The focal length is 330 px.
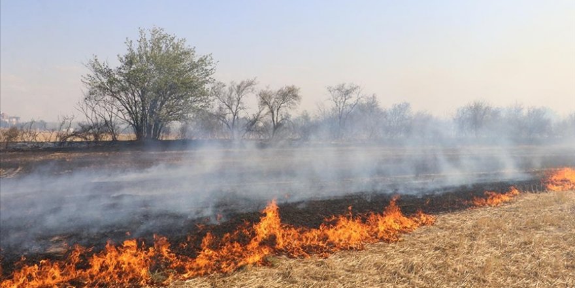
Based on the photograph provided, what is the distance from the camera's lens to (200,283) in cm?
485

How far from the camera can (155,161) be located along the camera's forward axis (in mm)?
16375

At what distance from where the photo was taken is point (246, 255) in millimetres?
5824

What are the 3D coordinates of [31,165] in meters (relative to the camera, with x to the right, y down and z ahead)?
(-10.96, 0.94, 14.09)

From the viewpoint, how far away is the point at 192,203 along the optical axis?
9.46m

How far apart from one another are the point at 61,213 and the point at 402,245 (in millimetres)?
8364

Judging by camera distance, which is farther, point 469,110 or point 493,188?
point 469,110

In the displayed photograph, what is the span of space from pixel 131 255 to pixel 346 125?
126ft

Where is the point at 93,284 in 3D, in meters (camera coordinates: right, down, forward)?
(-2.88, 2.08, 4.88)

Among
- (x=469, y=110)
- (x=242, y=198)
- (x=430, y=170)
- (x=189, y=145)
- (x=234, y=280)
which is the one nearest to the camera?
(x=234, y=280)

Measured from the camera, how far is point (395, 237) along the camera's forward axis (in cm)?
692

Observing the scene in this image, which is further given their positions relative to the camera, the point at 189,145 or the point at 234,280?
the point at 189,145

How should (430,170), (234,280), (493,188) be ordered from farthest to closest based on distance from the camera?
(430,170), (493,188), (234,280)

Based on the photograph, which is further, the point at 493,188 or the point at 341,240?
the point at 493,188

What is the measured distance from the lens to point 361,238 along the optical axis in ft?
22.4

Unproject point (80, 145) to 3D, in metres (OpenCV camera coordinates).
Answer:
(-12.28, 0.10, 19.52)

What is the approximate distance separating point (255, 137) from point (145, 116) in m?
14.9

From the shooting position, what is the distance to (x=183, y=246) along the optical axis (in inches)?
247

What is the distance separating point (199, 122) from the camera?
26.5 m

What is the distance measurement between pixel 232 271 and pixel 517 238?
5.86 m

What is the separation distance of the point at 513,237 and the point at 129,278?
7.38 metres

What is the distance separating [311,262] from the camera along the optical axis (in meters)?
5.62

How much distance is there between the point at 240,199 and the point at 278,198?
1159mm
